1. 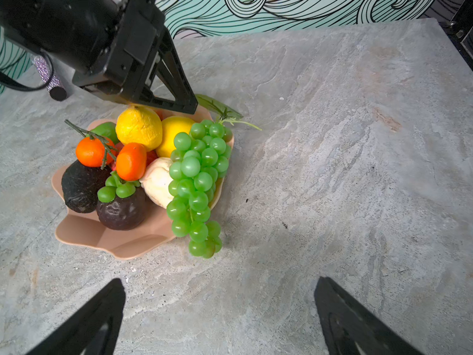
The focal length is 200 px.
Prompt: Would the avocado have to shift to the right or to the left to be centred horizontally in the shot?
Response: Right.

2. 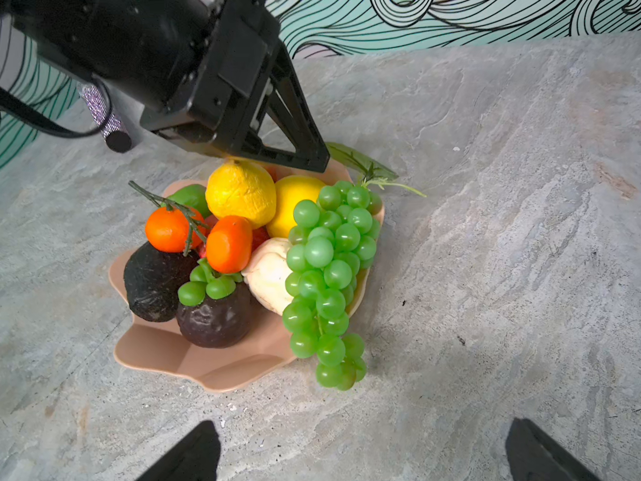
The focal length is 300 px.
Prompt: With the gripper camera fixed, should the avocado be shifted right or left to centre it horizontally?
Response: Right.

